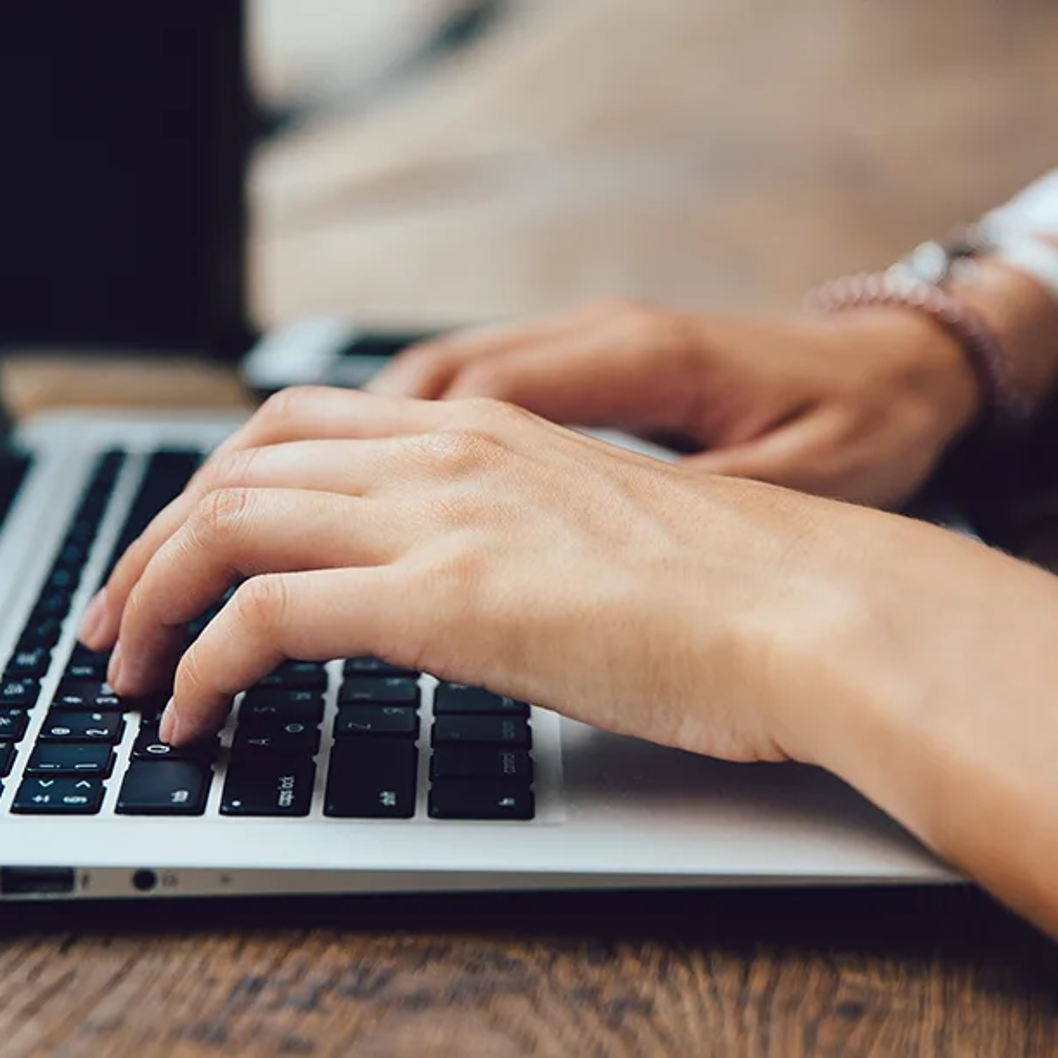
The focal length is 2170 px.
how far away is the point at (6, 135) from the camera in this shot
I'd estimate 64.1 centimeters.
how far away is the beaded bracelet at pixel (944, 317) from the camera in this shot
I'd estimate 54.2 centimeters.
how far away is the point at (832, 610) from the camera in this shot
I'd estimate 35.6 centimeters.
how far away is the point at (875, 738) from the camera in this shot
I'd estimate 34.6 centimeters.
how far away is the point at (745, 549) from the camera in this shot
I'd estimate 37.3 centimeters.
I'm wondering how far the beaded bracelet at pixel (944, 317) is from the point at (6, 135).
They're about 27.8 centimeters apart.
